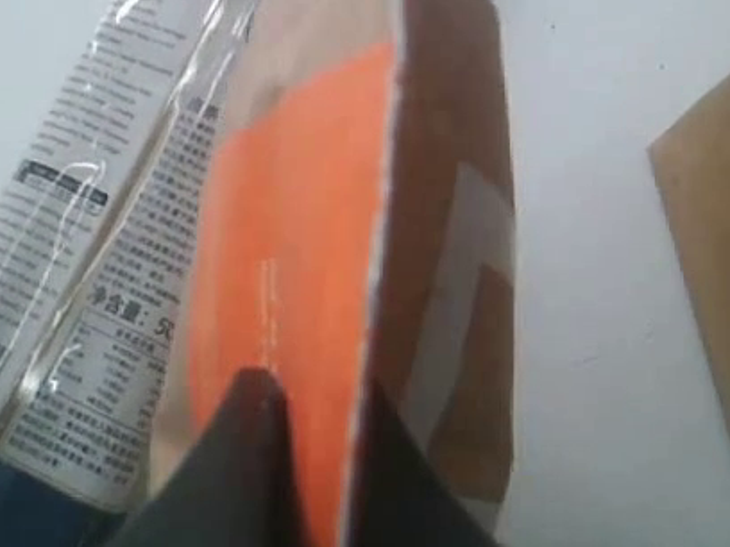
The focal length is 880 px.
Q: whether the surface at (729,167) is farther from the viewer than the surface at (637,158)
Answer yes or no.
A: No
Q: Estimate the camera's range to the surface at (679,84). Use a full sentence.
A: The surface at (679,84) lies at roughly 31.5 cm from the camera.
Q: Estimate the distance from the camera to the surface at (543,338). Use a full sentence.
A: The range from the camera to the surface at (543,338) is 29.8 cm.
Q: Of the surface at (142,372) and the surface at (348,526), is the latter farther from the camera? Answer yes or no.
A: No
